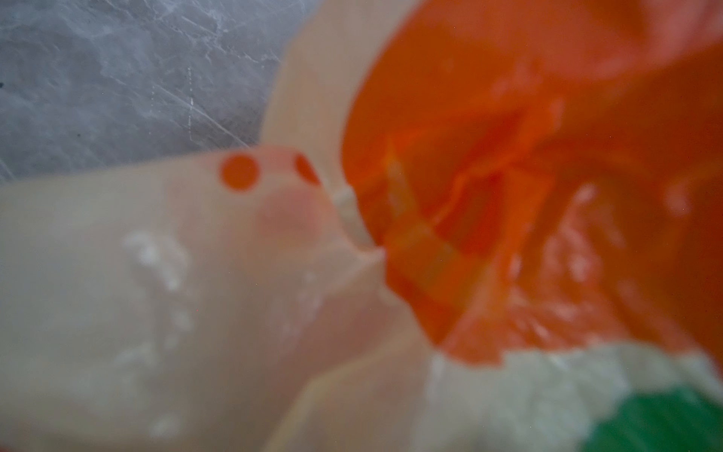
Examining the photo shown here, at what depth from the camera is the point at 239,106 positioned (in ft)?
0.46

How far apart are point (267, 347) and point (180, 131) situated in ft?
0.38

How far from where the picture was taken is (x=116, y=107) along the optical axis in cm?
13.5

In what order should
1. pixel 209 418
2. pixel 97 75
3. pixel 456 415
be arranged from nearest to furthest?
pixel 456 415, pixel 209 418, pixel 97 75

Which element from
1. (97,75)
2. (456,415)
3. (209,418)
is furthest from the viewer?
(97,75)

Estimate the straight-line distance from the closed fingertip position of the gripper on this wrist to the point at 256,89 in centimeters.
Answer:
14.1

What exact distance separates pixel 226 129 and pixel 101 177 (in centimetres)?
6.5

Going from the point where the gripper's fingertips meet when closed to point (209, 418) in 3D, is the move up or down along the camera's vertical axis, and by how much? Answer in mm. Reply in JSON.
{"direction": "down", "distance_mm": 33}

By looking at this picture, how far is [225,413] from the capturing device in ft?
0.38

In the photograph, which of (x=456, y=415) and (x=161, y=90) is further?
(x=161, y=90)

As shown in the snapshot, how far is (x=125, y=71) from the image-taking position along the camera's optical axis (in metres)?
0.14

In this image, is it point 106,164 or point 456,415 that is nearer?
point 456,415

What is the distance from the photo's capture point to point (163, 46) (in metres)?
0.14

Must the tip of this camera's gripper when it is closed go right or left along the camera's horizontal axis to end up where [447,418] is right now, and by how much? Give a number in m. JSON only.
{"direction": "right", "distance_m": 0.026}

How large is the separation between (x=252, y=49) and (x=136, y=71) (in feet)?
0.21

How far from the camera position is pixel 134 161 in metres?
0.13

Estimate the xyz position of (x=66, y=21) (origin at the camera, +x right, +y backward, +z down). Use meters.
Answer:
(-0.161, -0.141, -0.105)

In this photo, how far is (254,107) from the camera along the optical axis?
14.1cm

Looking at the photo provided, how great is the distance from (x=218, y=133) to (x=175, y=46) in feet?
0.18

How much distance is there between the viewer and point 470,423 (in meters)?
0.06

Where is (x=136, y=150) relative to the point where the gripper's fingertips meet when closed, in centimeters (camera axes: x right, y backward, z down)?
(-11.4, -3.7, -8.6)

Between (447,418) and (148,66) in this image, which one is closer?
(447,418)

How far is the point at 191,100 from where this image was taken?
0.456 ft

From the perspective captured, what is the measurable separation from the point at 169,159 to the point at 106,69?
0.203 ft

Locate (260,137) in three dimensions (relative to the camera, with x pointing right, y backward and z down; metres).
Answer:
(-0.051, -0.138, -0.043)

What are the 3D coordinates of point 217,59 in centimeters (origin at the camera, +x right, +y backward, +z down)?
(-7.8, -14.4, -8.7)

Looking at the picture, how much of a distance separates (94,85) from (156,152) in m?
0.05
